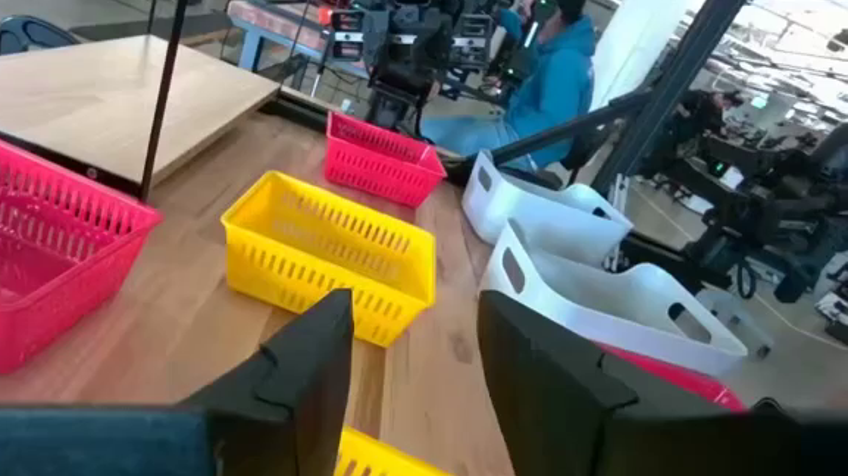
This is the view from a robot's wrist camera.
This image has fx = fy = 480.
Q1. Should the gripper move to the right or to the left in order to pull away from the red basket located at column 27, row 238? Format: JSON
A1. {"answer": "right"}

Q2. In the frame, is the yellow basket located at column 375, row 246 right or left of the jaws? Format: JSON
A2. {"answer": "left"}

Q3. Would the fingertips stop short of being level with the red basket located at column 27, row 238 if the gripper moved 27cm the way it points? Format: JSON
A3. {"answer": false}

